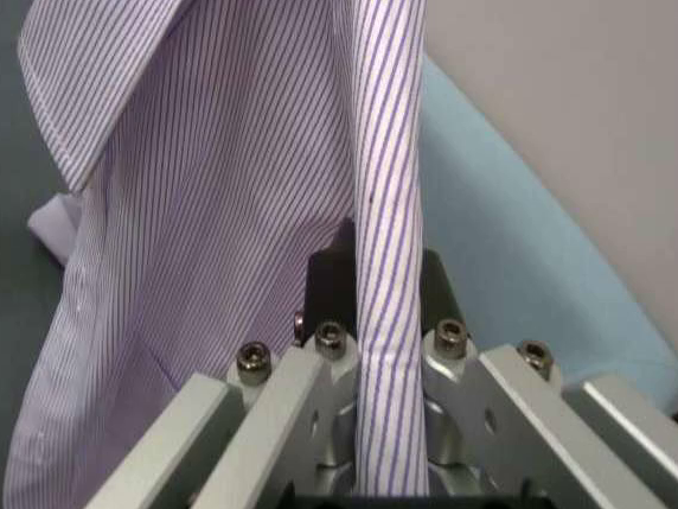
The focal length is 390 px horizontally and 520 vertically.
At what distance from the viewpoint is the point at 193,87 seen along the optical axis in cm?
15.2

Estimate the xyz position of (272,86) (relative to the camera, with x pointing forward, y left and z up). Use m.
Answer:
(0.156, 0.028, 0.052)

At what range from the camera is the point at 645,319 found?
53.8 cm

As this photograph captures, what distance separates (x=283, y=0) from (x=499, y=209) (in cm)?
51.1

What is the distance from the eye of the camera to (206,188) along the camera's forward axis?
170 millimetres

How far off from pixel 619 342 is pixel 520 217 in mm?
176

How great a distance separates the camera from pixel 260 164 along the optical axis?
0.545ft

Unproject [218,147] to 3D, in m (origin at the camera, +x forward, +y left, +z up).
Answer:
(0.164, 0.052, 0.035)

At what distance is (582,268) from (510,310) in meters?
0.107

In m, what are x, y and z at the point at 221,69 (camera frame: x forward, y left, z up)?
(0.153, 0.048, 0.056)

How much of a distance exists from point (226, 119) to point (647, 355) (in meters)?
0.602

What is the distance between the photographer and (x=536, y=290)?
0.559 metres

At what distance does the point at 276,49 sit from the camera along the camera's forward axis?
0.152 meters

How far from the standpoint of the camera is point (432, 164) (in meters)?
0.631

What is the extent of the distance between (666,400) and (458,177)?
0.347 m

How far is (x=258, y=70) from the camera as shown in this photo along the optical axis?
0.155 m

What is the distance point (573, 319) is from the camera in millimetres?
535
